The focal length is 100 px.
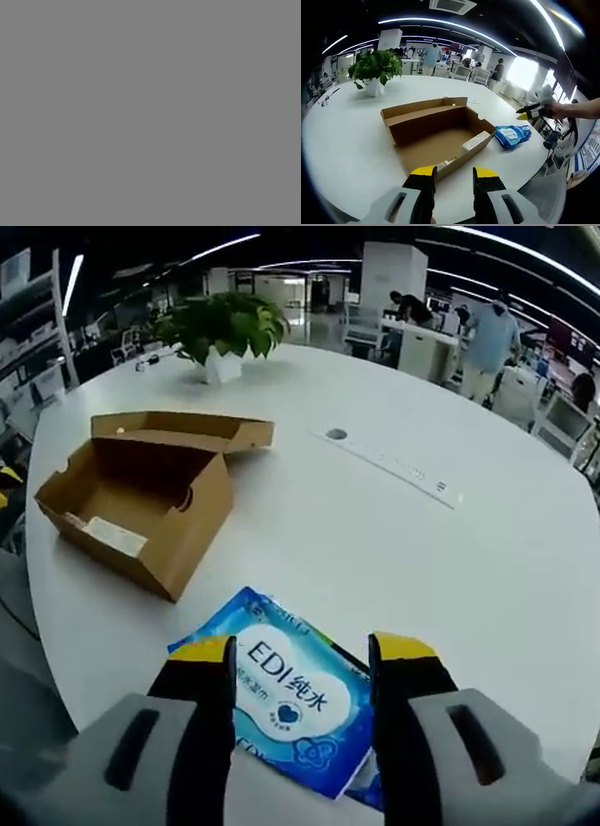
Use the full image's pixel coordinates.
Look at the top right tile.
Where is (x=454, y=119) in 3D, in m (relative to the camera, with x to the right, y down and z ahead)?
(0.000, -0.006, 0.379)

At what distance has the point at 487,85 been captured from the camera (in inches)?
127.66

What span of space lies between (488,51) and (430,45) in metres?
3.760

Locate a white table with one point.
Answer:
(343, 140)

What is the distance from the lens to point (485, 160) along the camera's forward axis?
0.304m

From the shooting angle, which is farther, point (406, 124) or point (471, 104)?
point (471, 104)

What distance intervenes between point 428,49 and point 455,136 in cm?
265.1

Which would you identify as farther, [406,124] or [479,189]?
[406,124]

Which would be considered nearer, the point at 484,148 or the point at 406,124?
the point at 406,124

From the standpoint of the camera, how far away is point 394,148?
0.830ft

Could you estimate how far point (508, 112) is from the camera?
707 millimetres

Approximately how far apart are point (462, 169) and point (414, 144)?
162 mm

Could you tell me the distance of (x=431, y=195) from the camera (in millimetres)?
62

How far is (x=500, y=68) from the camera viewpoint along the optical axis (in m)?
2.580

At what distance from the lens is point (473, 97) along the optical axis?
0.755 meters

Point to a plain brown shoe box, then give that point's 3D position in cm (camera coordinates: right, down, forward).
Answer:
(436, 133), at (-6.5, 4.3, 34.6)

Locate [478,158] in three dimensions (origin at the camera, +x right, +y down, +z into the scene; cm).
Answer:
(7.8, 12.4, 30.5)

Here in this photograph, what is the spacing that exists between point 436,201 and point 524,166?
36.0 cm

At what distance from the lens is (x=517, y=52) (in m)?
3.208
